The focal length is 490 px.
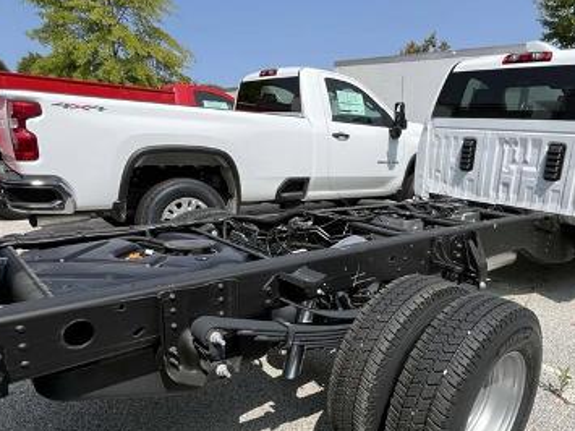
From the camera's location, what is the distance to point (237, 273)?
6.34 ft

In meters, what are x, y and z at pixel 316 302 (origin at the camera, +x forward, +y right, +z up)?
(2.28, 0.14, -0.41)

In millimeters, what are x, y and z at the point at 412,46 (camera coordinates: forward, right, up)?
(51483, 13199, 17493)

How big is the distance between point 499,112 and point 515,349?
330cm

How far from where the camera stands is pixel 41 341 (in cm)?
156

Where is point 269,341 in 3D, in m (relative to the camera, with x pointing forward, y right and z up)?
(1.80, -0.06, -0.47)

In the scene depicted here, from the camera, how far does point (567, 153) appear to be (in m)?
3.92

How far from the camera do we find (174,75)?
2226cm

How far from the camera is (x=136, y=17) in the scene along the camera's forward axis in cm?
2162

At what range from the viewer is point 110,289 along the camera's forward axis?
1734 millimetres

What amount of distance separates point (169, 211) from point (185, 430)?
110 inches

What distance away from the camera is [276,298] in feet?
6.85

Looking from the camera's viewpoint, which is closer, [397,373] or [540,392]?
[397,373]

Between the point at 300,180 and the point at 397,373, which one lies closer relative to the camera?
the point at 397,373

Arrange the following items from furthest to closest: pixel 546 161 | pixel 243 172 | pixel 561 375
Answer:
pixel 243 172
pixel 546 161
pixel 561 375

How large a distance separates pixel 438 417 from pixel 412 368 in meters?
0.19

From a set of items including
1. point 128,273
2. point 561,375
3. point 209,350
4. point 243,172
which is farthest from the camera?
point 243,172

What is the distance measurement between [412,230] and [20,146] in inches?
126

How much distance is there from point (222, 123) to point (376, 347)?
3873mm

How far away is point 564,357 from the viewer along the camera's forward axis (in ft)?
10.4

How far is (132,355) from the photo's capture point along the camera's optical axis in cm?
181

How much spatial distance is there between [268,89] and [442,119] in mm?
2712

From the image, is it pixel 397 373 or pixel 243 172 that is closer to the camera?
pixel 397 373
